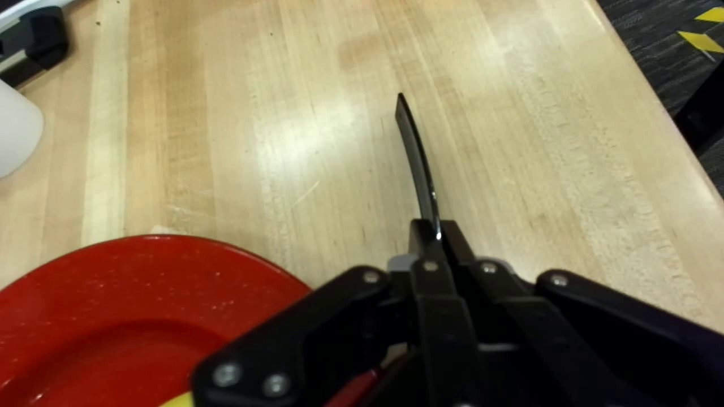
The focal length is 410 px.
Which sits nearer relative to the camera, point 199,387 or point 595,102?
point 199,387

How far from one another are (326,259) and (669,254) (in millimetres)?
137

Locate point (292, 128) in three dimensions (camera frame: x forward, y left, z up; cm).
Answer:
(21.9, 3.7, 4.0)

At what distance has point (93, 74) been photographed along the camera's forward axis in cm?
27.1

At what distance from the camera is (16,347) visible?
178 mm

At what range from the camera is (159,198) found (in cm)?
22.3

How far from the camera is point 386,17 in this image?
0.232 meters

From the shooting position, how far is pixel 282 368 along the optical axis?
0.281 feet

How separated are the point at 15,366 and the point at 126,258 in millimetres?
64

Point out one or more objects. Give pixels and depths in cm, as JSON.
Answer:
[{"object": "pale tabletop", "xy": [317, 130], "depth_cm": 21.5}, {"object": "red plate", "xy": [125, 277], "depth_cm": 18.1}, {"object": "thin black strip", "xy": [416, 158], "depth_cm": 18.2}, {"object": "wooden counter", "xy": [237, 142], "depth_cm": 22.4}]

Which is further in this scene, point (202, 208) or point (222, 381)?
point (202, 208)

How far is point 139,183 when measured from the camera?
229mm

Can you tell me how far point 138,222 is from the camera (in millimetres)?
220

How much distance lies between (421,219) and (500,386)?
88 millimetres

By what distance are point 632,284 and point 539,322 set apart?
8.8 centimetres

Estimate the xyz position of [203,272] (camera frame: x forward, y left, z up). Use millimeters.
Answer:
(175, 67, -29)

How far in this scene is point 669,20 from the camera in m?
1.059

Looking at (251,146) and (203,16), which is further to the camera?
(203,16)
